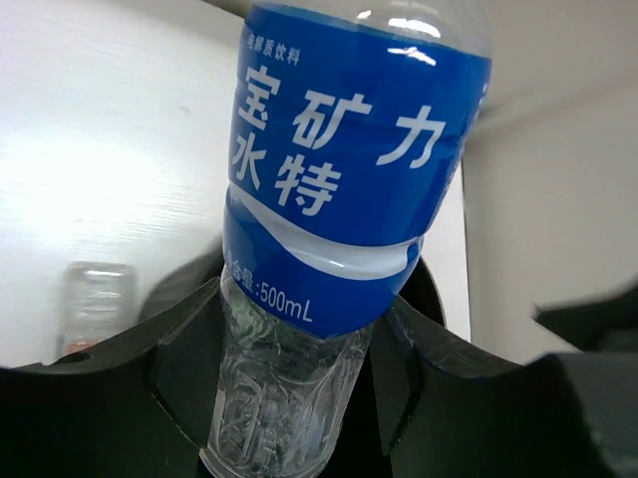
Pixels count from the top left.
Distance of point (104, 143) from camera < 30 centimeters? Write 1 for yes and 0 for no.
0
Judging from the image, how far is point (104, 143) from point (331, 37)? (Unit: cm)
46.4 centimeters
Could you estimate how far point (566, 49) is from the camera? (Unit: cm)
63.1 centimeters
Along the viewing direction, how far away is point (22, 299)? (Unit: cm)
39.3 centimeters
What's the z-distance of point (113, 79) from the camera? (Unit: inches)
18.3 inches
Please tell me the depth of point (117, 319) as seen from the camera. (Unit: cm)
43.9 centimeters
